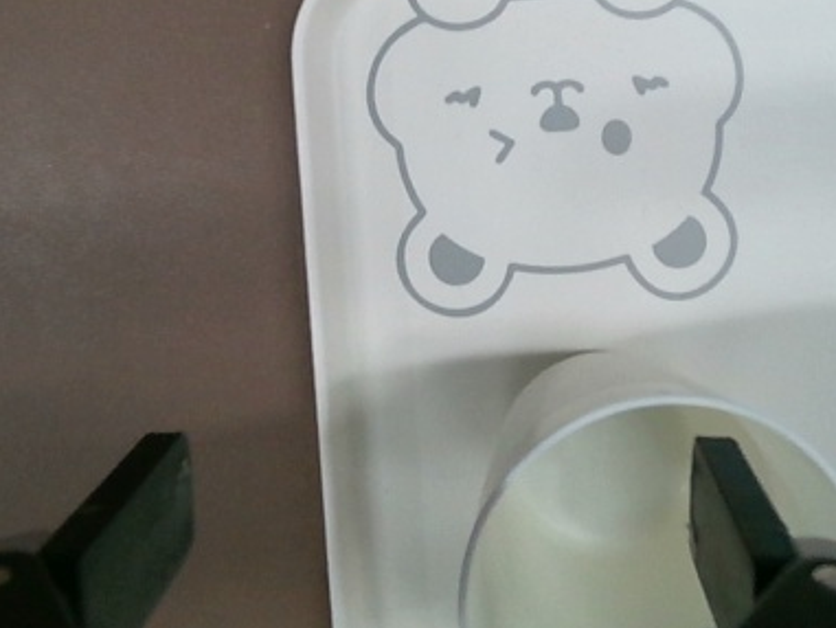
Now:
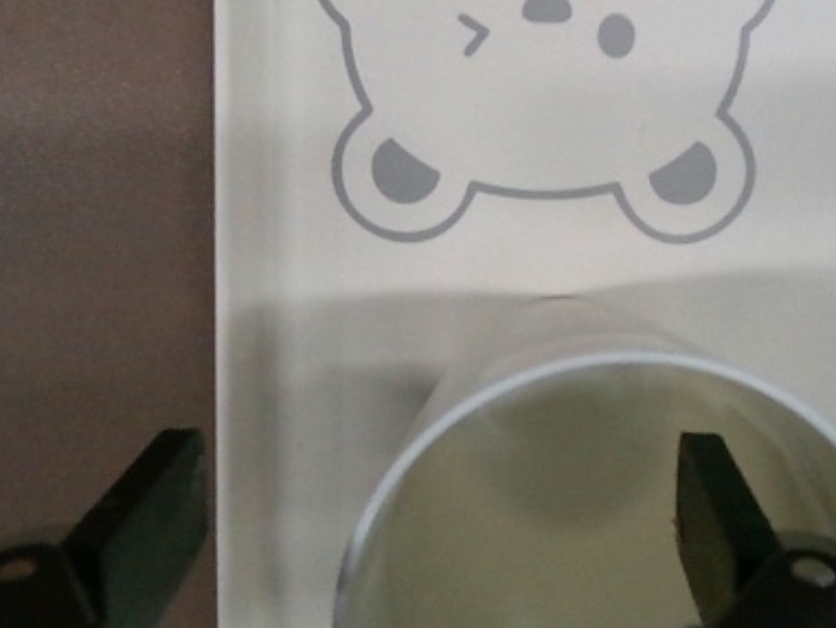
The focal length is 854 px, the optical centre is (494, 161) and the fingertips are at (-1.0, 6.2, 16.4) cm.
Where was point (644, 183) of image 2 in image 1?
[648, 253]
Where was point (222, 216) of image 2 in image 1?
[316, 310]
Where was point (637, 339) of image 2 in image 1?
[657, 386]
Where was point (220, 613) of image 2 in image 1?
out of view
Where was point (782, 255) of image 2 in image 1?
[765, 302]
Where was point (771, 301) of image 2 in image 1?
[759, 341]
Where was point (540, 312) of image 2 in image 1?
[575, 366]
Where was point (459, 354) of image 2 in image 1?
[512, 405]
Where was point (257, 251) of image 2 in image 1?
[344, 335]
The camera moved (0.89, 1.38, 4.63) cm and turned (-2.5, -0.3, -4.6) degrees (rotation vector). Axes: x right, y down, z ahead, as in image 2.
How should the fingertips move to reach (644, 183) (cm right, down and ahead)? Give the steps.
Same point in image 1: (648, 253)
Lens distortion: small
With the camera's turn undone = (648, 253) rotated by (2.5, 0.3, 4.6) degrees = (646, 228)
Disparity in y = 228 − 183 = 45 px
Pixels from centre = 228 − 161 = 67 px
Depth = (focal length × move down − pixels from centre × move ahead) ÷ disparity = (854 × 1.38 − 67 × 4.63) ÷ 45 = (1178.52 − 310.21) ÷ 45 = 868.31 ÷ 45 = 19.3 cm
Right of the camera = (x − centre x) × depth ÷ focal length = (644 − 494) × 19.3 ÷ 854 = 3.4 cm
Down from the camera = (y − centre y) × depth ÷ focal length = (183 − 161) × 19.3 ÷ 854 = 0.5 cm
From the fingertips = (right, down, depth) − fingertips = (3.4, 0.5, 19.3) − (-1.0, 6.2, 16.4) = (4.4, -5.7, 2.9) cm
If I closed now, would that point be between the fingertips? no
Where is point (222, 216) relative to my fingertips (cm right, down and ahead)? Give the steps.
Same point in image 1: (316, 310)
Lens distortion: small
With the camera's turn undone = (316, 310) rotated by (2.5, 0.3, 4.6) degrees = (312, 257)
Disparity in x = 312 − 222 = 90 px
Pixels from centre = 312 − 494 = -182 px
Depth = (focal length × move right − pixels from centre × move ahead) ÷ disparity = (854 × 0.89 − (-182) × 4.63) ÷ 90 = (760.06 − (-842.66)) ÷ 90 = 1602.72 ÷ 90 = 17.8 cm
Right of the camera = (x − centre x) × depth ÷ focal length = (222 − 494) × 17.8 ÷ 854 = -5.7 cm
Down from the camera = (y − centre y) × depth ÷ focal length = (216 − 161) × 17.8 ÷ 854 = 1.1 cm
From the fingertips = (right, down, depth) − fingertips = (-5.7, 1.1, 17.8) − (-1.0, 6.2, 16.4) = (-4.7, -5.1, 1.4) cm
If I closed now, would that point be between the fingertips? no
